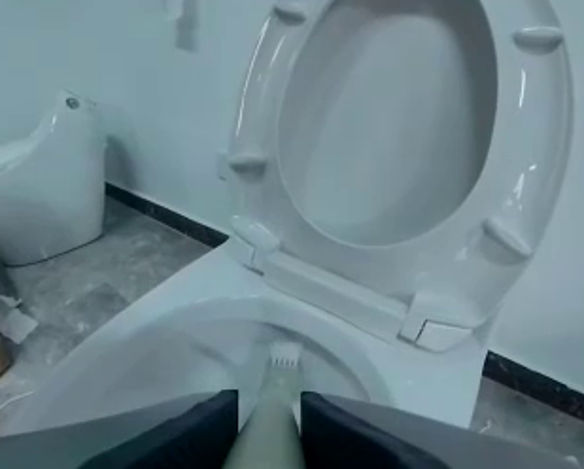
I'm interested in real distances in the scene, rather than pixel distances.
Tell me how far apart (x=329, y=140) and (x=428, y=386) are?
0.975ft

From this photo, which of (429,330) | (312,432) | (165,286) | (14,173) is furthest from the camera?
(14,173)

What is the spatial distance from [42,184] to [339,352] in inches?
44.36

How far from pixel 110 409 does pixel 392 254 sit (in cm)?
32.8

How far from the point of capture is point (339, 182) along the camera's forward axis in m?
0.352

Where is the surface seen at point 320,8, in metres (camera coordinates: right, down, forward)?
(0.033, -0.246, 0.269)

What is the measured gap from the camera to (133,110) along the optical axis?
1.047 meters

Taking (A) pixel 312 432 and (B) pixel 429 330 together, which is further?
(B) pixel 429 330

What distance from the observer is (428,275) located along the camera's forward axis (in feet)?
0.892

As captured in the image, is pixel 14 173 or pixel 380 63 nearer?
pixel 380 63

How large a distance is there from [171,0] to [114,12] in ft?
1.516

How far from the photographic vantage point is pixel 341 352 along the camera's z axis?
30.9 centimetres

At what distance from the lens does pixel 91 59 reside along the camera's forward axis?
106.3 centimetres

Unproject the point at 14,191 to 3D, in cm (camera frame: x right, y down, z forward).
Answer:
(-96.9, -16.8, 74.8)

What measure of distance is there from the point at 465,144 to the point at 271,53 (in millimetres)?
237

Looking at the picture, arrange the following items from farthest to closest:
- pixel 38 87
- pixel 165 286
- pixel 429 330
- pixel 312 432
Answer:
pixel 38 87 → pixel 165 286 → pixel 429 330 → pixel 312 432

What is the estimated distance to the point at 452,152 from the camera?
0.283 meters

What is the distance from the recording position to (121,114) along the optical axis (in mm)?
1097

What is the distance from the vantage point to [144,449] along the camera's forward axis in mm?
56

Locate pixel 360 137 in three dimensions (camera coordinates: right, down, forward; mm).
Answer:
(82, -117, 332)

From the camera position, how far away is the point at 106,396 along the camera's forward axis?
230mm

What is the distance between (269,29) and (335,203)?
0.748ft

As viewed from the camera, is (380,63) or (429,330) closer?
(429,330)
